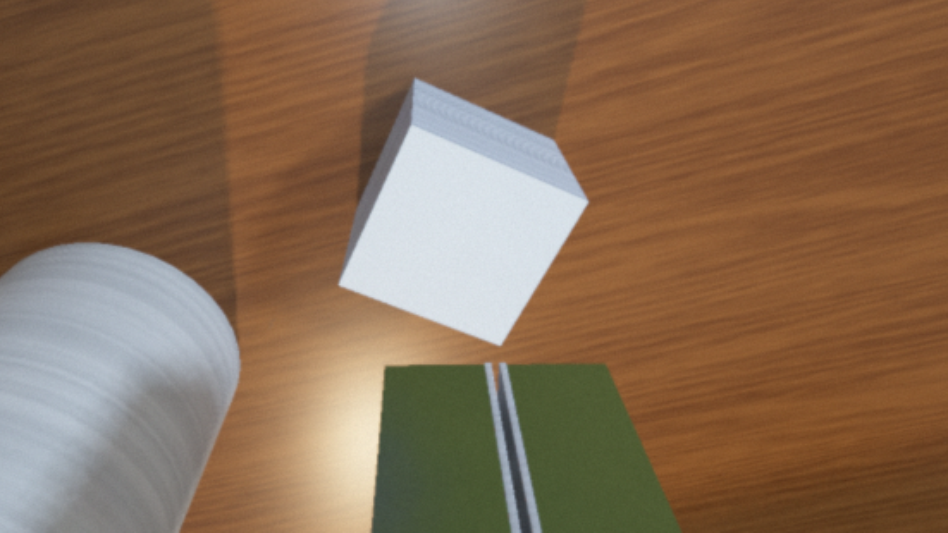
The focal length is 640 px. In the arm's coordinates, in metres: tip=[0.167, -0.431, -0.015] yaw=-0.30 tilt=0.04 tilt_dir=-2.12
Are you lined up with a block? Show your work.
Block: at (460, 215)
Spot straight below the gripper: (466, 227)
Offset right in the image: about -0.002 m
Offset up in the image: about 0.003 m
Image right, in the arm's axes = (cos(yaw), sin(yaw)) = (cos(-0.30), sin(-0.30)) = (0.955, -0.296)
Image up, in the arm's axes = (-sin(yaw), cos(yaw)) = (0.296, 0.955)
Move = offset right * image right + offset up * image up = -0.002 * (0.955, -0.296) + 0.003 * (0.296, 0.955) = (-0.001, 0.003) m
Goal = tip + move = (0.167, -0.431) + (-0.001, 0.003) = (0.166, -0.428) m
Length of the move = sqrt((-0.001)^2 + 0.003^2) = 0.003 m
Lined up (within 0.02 m)? 0.003 < 0.02, so yes
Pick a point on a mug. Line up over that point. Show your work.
Mug: at (57, 401)
Spot straight below the gripper: (466, 227)
Offset right in the image: about -0.090 m
Offset up in the image: about -0.033 m
Image right, in the arm's axes = (cos(yaw), sin(yaw)) = (cos(-0.30), sin(-0.30)) = (0.955, -0.296)
Image up, in the arm's axes = (-sin(yaw), cos(yaw)) = (0.296, 0.955)
Move = offset right * image right + offset up * image up = -0.090 * (0.955, -0.296) + (-0.033) * (0.296, 0.955) = (-0.096, -0.005) m
Goal = tip + move = (0.167, -0.431) + (-0.096, -0.005) = (0.071, -0.436) m
Length of the move = sqrt((-0.096)^2 + (-0.005)^2) = 0.096 m
Lined up before moving (within 0.02 m)? 0.096 >= 0.02, so no
